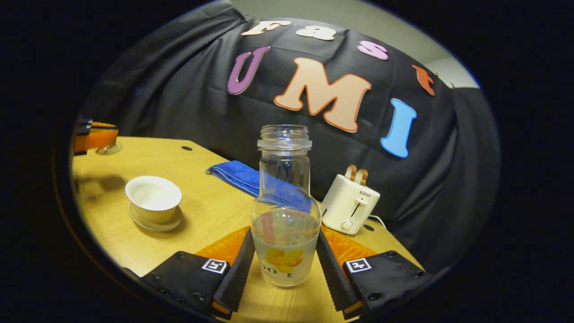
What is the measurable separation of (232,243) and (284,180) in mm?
75

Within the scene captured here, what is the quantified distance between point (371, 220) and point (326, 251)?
2.017 feet

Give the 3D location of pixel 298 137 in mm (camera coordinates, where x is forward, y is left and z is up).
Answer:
(93, -7, 21)

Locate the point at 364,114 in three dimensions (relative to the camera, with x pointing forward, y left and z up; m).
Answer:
(0.495, -0.320, 0.240)

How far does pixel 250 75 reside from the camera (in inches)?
18.37

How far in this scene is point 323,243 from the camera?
0.323ft

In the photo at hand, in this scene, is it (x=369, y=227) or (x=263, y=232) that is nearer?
(x=263, y=232)

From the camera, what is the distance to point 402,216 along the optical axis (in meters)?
0.508

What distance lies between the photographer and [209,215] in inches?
9.45

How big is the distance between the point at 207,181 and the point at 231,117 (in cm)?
36.9

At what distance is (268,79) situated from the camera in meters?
0.523

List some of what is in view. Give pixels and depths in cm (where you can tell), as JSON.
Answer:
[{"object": "lid", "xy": [107, 148]}, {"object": "bottle", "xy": [285, 188], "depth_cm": 9.4}, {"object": "teacup", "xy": [153, 197]}]

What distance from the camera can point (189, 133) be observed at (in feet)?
2.111

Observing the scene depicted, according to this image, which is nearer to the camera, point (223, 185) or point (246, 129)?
point (223, 185)

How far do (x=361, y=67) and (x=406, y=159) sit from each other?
0.526 meters

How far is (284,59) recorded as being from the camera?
1.622 ft

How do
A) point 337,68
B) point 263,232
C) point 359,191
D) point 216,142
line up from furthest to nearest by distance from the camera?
point 216,142 → point 337,68 → point 359,191 → point 263,232

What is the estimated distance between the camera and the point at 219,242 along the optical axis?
0.302 ft
